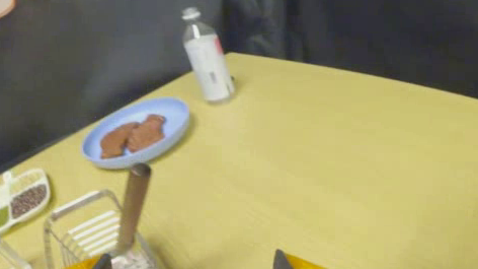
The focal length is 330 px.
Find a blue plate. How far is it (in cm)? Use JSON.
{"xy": [169, 107], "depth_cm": 63.7}
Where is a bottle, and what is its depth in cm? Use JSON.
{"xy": [205, 51], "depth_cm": 55.8}
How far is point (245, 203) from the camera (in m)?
0.363
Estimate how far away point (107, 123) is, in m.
0.657
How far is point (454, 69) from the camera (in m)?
0.705
